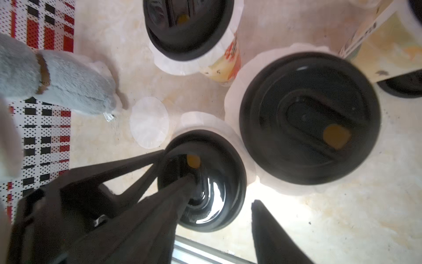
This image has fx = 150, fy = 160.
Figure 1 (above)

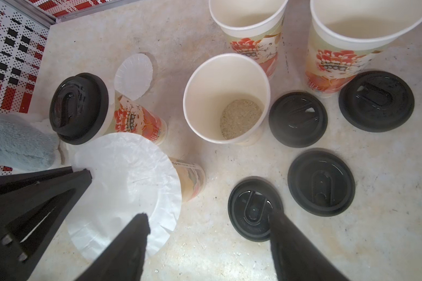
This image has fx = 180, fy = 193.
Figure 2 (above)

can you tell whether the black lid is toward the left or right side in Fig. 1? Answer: right
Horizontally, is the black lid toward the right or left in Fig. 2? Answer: right
